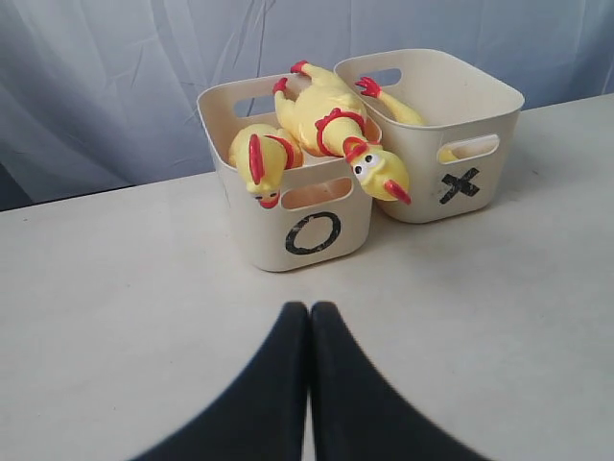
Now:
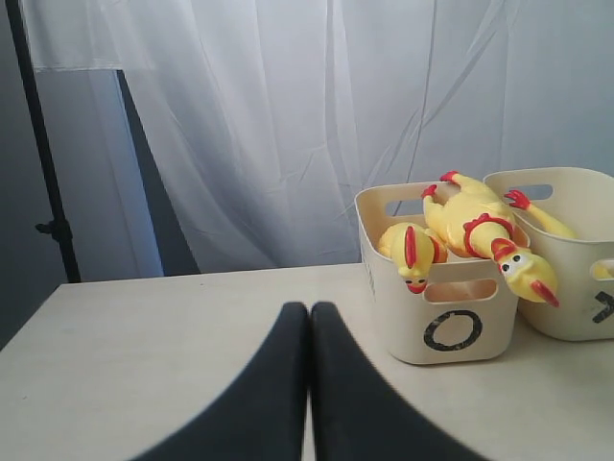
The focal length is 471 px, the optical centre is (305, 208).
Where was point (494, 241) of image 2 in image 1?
[346, 141]
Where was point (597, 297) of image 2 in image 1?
[443, 180]
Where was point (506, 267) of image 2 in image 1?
[358, 169]
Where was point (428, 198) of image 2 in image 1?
[279, 93]
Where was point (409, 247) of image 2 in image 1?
[254, 160]
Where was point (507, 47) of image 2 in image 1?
out of view
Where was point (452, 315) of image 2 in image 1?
[311, 219]
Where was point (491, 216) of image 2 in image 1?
[343, 111]
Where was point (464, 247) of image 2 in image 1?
[318, 146]
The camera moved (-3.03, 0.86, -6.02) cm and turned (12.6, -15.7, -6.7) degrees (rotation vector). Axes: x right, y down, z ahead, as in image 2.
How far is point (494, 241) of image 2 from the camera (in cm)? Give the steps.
Same point in image 1: (346, 141)
Lens distortion: small
Corrected for the turn = (346, 141) rotated by (-12.6, 15.7, 6.7) degrees = (484, 258)
Disparity in y = 258 - 241 = 17 px
Pixels from centre = 258 - 208 = 50 px
Depth = (focal length * move down - pixels from centre * move ahead) / disparity = (471 * 0.86 - 50 * (-6.02)) / 17 = (405.06 - (-301)) / 17 = 706.06 / 17 = 41.5 cm
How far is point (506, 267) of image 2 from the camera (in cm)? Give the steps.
Same point in image 1: (358, 169)
Lens distortion: small
Corrected for the turn = (358, 169) rotated by (-12.6, 15.7, 6.7) degrees = (496, 290)
Disparity in y = 290 - 267 = 23 px
Pixels from centre = 290 - 208 = 82 px
Depth = (focal length * move down - pixels from centre * move ahead) / disparity = (471 * 0.86 - 82 * (-6.02)) / 23 = (405.06 - (-493.64)) / 23 = 898.7 / 23 = 39.1 cm
